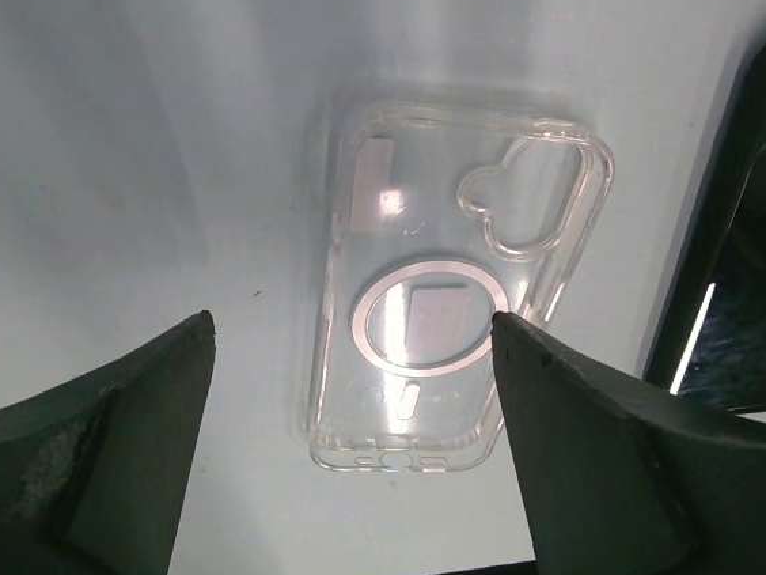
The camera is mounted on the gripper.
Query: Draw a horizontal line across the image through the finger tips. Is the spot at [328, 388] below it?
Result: Yes.
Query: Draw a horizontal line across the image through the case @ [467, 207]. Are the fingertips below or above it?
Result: Below.
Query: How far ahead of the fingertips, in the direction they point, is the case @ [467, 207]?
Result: 3.5 centimeters.
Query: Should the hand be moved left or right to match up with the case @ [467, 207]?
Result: Right.
